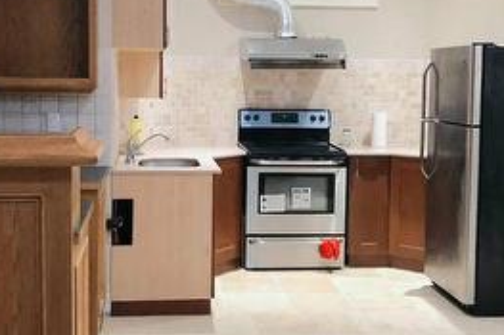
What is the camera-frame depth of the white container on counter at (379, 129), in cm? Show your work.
Edges: (379, 110), (379, 150)
Actual span across the view ≈ 30.8 cm
Apparent span = 150 - 110 = 40 px
Focal length ≈ 710 px
Distance = focal length · actual span / apparent span = 710 · 30.8 / 40 = 546.7 cm
